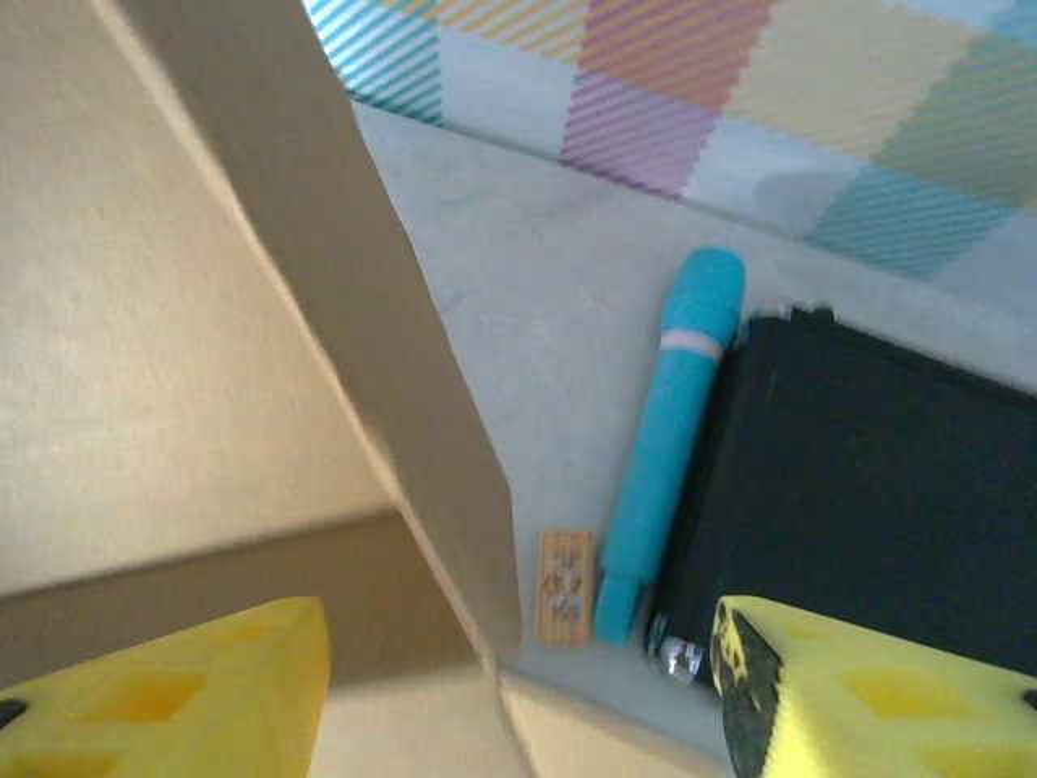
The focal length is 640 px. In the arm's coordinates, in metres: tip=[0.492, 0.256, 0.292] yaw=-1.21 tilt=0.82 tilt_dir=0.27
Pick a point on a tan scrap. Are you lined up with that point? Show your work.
Tan scrap: pixel (563, 587)
Going straight down, the gripper lands at: (470, 630)
Gap right in the image ~ 0.049 m
Gap up in the image ~ 0.022 m
Image right, in the arm's axes = (cos(yaw), sin(yaw)) = (cos(-1.21), sin(-1.21)) = (0.353, -0.936)
Image up, in the arm's axes = (-sin(yaw), cos(yaw)) = (0.936, 0.353)
Move = gap right * image right + gap up * image up = 0.049 * (0.353, -0.936) + 0.022 * (0.936, 0.353) = (0.038, -0.038) m
New position = tip + move = (0.492, 0.256) + (0.038, -0.038) = (0.530, 0.218) m
Length of the move = sqrt(0.038**2 + (-0.038)**2) = 0.054 m
Lined up (within 0.02 m)? 0.054 >= 0.02, so no
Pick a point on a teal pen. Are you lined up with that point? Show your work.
Teal pen: pixel (668, 446)
Going straight down, the gripper lands at: (470, 630)
Gap right in the image ~ 0.107 m
Gap up in the image ~ 0.096 m
Image right, in the arm's axes = (cos(yaw), sin(yaw)) = (cos(-1.21), sin(-1.21)) = (0.353, -0.936)
Image up, in the arm's axes = (-sin(yaw), cos(yaw)) = (0.936, 0.353)
Move = gap right * image right + gap up * image up = 0.107 * (0.353, -0.936) + 0.096 * (0.936, 0.353) = (0.128, -0.066) m
New position = tip + move = (0.492, 0.256) + (0.128, -0.066) = (0.620, 0.190) m
Length of the move = sqrt(0.128**2 + (-0.066)**2) = 0.144 m
Lined up (within 0.02 m)? 0.144 >= 0.02, so no
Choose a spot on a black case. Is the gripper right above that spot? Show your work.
Black case: pixel (875, 487)
Going straight down, the gripper lands at: (470, 630)
Gap right in the image ~ 0.198 m
Gap up in the image ~ 0.066 m
Image right, in the arm's axes = (cos(yaw), sin(yaw)) = (cos(-1.21), sin(-1.21)) = (0.353, -0.936)
Image up, in the arm's axes = (-sin(yaw), cos(yaw)) = (0.936, 0.353)
Move = gap right * image right + gap up * image up = 0.198 * (0.353, -0.936) + 0.066 * (0.936, 0.353) = (0.132, -0.162) m
New position = tip + move = (0.492, 0.256) + (0.132, -0.162) = (0.624, 0.094) m
Length of the move = sqrt(0.132**2 + (-0.162)**2) = 0.209 m
Lined up (within 0.02 m)? 0.209 >= 0.02, so no
